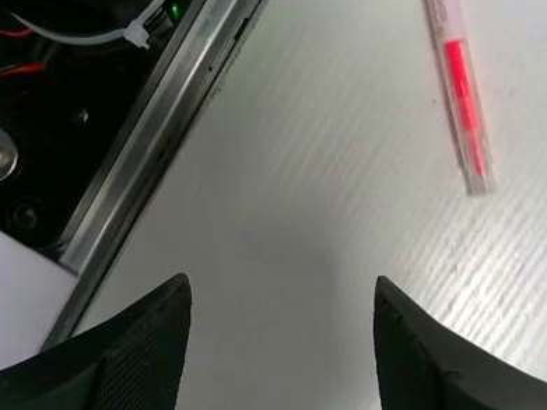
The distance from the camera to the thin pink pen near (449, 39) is 186mm.
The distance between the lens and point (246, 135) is 196mm.
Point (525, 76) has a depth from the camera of 185mm.
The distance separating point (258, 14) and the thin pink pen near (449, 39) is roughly 67mm.
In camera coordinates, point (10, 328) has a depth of 202mm.
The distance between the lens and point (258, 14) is 197mm.
